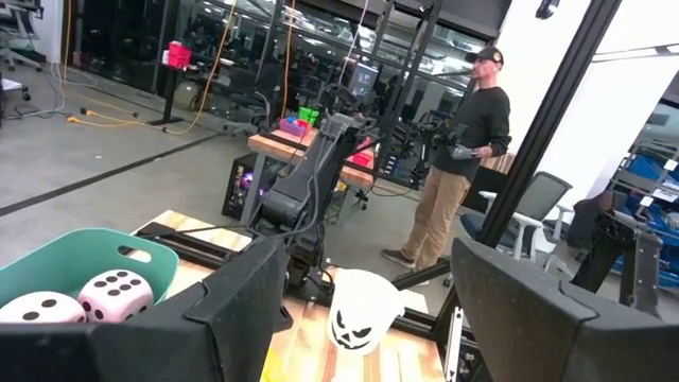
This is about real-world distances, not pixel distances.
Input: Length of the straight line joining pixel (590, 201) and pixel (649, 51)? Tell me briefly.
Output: approx 4.7ft
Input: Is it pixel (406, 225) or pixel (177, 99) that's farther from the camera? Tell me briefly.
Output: Pixel (177, 99), by depth.
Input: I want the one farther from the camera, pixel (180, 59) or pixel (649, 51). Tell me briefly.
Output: Pixel (180, 59) lies farther out.
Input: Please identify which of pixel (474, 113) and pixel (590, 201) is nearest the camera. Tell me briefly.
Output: Pixel (474, 113) is the nearer one.
